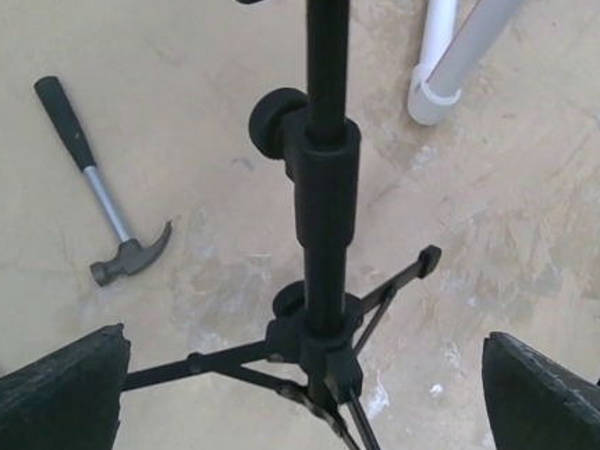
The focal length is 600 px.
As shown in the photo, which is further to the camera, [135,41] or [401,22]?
[401,22]

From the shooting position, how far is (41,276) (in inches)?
16.96

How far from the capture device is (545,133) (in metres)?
0.531

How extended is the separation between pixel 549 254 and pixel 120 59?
38.7 cm

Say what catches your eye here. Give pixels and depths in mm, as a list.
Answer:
- white pipe (462, 35): 404 mm
- hammer (102, 187): 445 mm

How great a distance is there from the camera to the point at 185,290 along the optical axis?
44.2 centimetres

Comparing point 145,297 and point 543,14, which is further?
point 543,14

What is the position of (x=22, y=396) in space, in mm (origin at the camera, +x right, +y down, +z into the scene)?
(-45, 28, 98)

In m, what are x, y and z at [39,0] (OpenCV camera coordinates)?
(-0.207, -0.179, 0.494)

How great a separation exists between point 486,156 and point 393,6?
163mm

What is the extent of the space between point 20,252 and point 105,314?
0.243 ft

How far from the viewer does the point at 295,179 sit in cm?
16.9

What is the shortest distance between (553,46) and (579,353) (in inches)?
11.40

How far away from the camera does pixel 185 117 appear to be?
483 millimetres

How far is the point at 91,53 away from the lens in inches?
19.17

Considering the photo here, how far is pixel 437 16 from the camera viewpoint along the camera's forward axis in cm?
51.6

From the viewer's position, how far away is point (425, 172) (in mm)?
501

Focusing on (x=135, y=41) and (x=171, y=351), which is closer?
(x=171, y=351)
